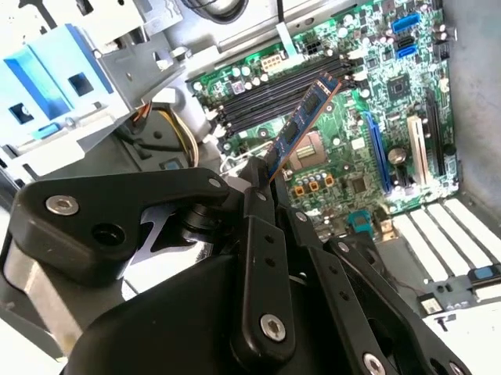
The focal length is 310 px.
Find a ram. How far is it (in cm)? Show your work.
Pixel: (307, 116)
Edges: (268, 169), (328, 82)
Span in pixels = sqrt((328 - 268)^2 + (169 - 82)^2) = 106 px
Physical span ≈ 4.7 cm
Distance = focal length * physical span / span in pixels = 310 * 4.7 / 106 = 13.7 cm
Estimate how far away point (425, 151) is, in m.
0.335
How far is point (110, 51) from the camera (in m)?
0.200
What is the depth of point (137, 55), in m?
0.224
